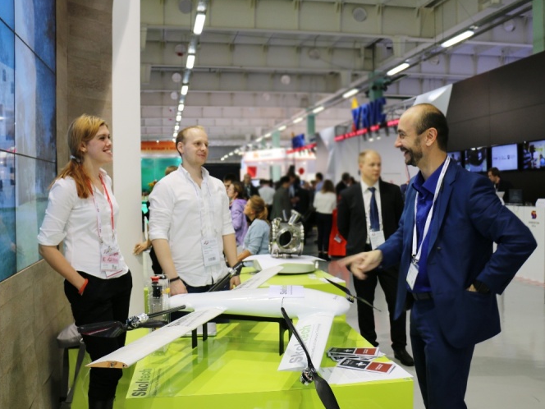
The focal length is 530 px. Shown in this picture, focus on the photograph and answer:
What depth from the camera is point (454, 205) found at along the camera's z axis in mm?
1878

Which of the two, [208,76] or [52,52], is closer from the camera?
[52,52]

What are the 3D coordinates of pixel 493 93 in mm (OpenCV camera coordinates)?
(4439, -2232, 10603)

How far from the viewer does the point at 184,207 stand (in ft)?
8.63

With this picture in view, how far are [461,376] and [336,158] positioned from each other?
52.1ft

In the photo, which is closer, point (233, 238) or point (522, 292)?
point (233, 238)

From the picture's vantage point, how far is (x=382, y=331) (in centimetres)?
490

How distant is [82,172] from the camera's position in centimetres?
223

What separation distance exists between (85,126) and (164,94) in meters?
17.8

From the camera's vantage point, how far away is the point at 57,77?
364 centimetres

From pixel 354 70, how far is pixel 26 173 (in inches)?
484

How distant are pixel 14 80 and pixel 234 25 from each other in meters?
7.94

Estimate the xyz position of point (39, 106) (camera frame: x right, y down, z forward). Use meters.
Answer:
(-1.37, -0.58, 3.15)

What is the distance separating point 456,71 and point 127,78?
13.0 meters

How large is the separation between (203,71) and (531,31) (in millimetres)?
8966

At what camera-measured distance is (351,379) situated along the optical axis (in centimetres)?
195

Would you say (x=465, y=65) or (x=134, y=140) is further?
(x=465, y=65)

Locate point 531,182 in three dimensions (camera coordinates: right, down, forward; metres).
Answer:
(4.84, -0.41, 9.86)

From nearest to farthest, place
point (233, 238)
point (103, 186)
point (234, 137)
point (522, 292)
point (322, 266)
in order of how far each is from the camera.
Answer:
point (103, 186), point (233, 238), point (522, 292), point (322, 266), point (234, 137)

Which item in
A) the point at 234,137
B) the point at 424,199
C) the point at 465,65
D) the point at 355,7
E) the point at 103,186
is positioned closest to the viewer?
the point at 424,199

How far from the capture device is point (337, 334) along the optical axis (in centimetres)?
260

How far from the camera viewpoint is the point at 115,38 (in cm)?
390

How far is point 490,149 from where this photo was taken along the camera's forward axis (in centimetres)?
1082
